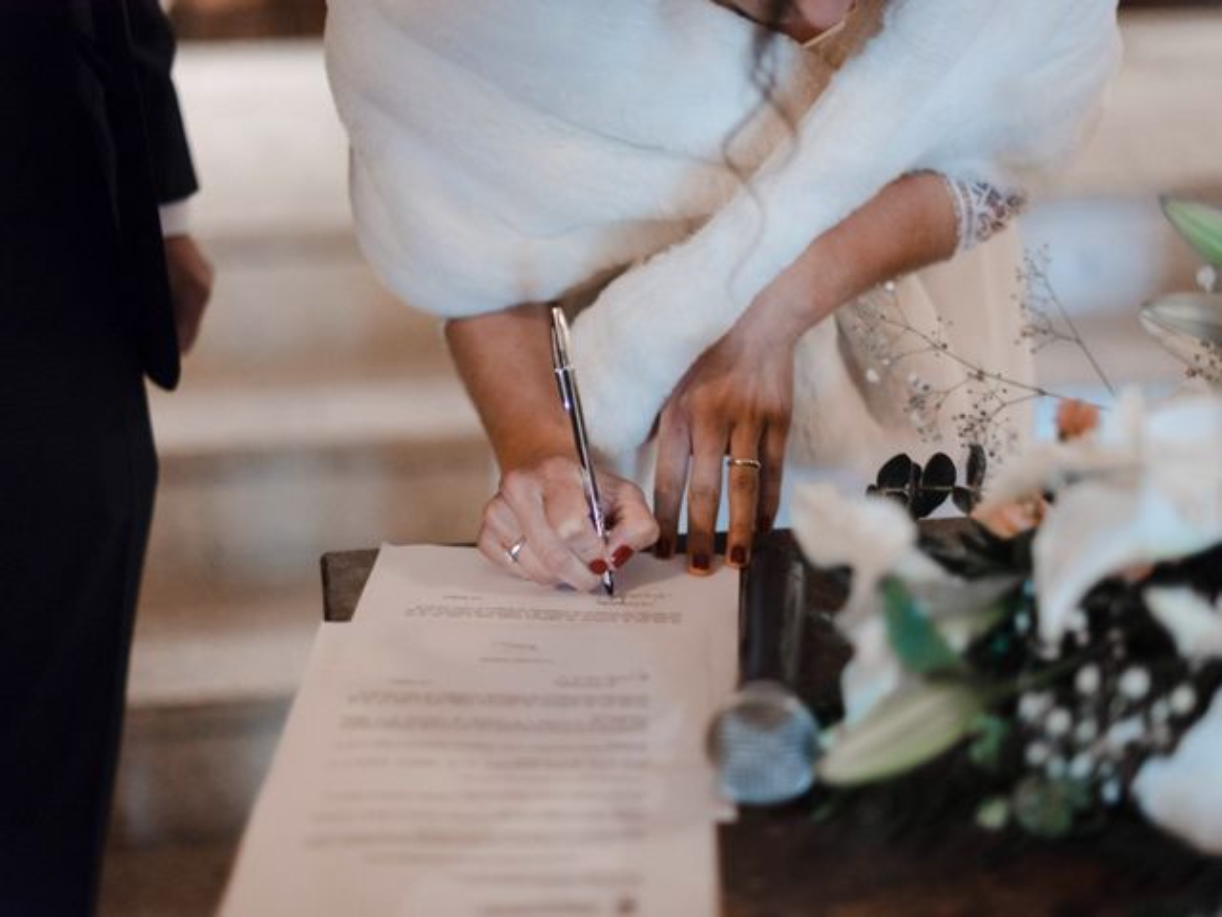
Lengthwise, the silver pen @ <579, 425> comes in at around 139 mm.
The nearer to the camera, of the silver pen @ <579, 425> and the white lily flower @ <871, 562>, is the white lily flower.
